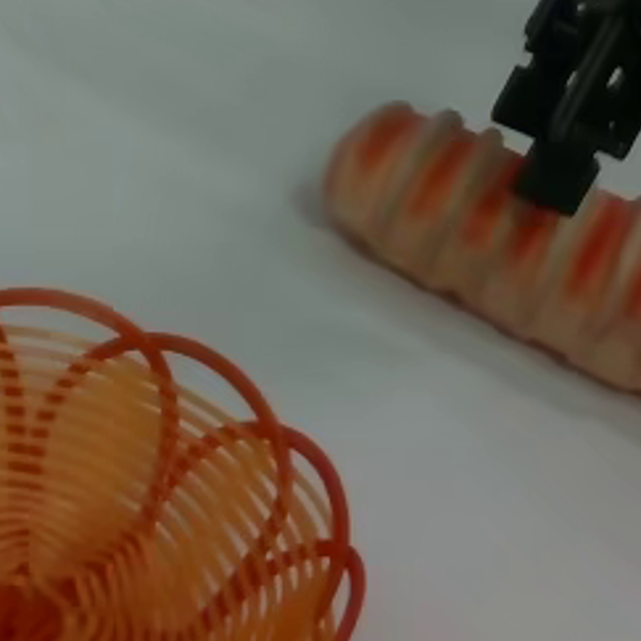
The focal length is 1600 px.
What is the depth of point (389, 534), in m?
0.374
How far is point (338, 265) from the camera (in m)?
0.465
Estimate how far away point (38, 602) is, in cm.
31.9
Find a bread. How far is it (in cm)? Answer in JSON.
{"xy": [626, 291], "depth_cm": 42.5}
